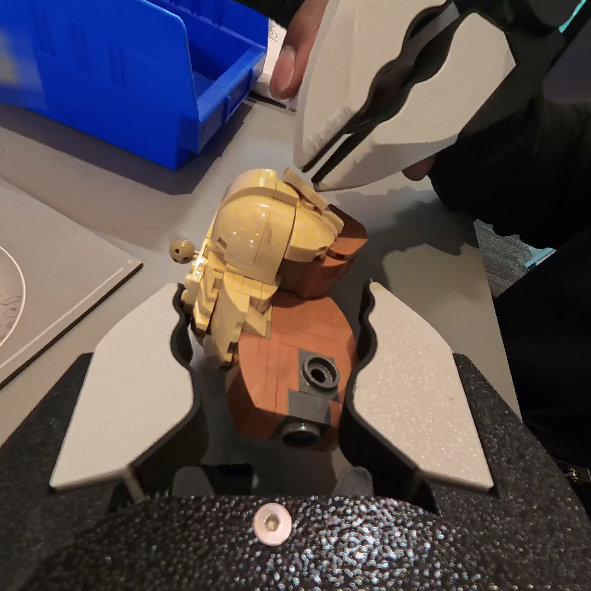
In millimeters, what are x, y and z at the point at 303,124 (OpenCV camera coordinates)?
(2, -53, 102)

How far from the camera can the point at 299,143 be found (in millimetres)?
104

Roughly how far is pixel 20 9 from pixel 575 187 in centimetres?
43.7

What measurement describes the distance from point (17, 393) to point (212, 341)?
10.6cm

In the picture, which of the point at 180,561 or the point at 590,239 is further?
the point at 590,239

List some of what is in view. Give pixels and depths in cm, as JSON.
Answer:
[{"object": "blue divided bin", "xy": [85, 36], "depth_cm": 19.1}, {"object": "grey instruction booklet", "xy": [4, 300], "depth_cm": 15.0}, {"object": "grey table", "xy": [145, 178], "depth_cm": 24.3}, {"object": "brick-built model", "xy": [267, 259], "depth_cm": 9.9}]

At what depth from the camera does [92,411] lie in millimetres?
67

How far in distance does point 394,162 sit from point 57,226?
0.635 feet

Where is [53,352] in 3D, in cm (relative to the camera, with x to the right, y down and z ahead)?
(-12.0, 2.9, 14.7)

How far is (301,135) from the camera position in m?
0.10

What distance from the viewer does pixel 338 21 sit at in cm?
9.8

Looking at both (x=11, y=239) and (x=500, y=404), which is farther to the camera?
(x=11, y=239)

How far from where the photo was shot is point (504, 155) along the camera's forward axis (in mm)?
292

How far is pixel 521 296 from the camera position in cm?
30.5

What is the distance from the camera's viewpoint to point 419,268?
0.993 ft

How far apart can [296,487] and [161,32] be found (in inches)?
10.14

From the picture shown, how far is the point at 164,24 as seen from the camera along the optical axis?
0.18 meters

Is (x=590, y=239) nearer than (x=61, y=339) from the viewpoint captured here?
No
